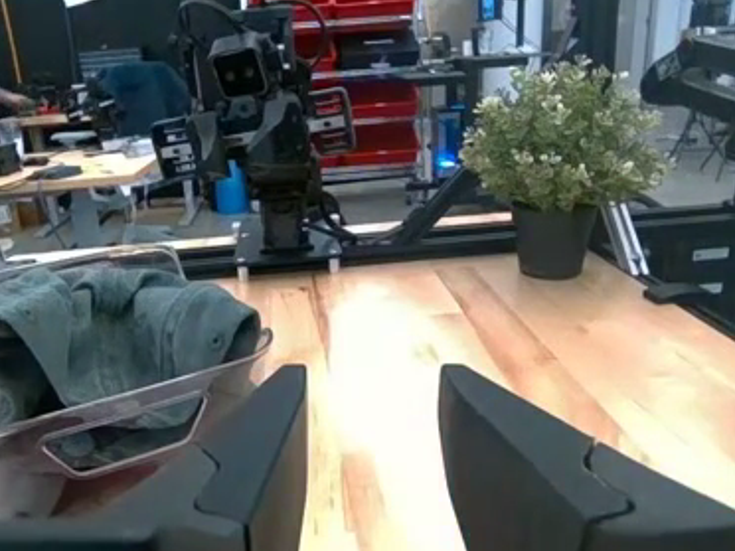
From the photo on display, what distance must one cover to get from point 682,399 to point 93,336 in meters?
0.396

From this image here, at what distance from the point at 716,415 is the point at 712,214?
495 mm

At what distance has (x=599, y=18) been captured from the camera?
0.720m

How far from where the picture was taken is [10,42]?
3.899m

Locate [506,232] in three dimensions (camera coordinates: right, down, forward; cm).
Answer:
(17.1, -5.4, 81.3)

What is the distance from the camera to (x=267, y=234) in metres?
0.762

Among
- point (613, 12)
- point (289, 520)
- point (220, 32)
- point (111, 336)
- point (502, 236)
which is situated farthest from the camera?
point (502, 236)

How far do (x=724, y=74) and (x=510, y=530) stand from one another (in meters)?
0.864

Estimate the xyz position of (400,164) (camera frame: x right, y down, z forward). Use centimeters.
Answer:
(22.5, -80.2, 470.5)

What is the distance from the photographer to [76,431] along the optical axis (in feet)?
1.010

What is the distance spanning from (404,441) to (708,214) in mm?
628

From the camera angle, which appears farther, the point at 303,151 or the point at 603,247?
the point at 603,247

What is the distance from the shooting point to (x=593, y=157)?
62.7cm

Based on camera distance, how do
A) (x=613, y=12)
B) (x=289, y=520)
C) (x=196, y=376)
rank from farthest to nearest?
(x=613, y=12) > (x=196, y=376) > (x=289, y=520)

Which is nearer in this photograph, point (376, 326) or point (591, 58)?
point (376, 326)

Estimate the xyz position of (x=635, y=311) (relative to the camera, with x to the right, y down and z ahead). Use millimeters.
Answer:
(247, 33, 613)

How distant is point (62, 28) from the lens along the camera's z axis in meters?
3.953

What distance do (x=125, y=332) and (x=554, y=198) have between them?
44.0 cm

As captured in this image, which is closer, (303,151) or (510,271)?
(303,151)

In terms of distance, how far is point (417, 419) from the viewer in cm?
44.8

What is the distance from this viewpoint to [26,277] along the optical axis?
1.093 feet

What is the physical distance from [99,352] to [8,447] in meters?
0.070

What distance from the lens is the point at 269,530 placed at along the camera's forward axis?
0.070 m
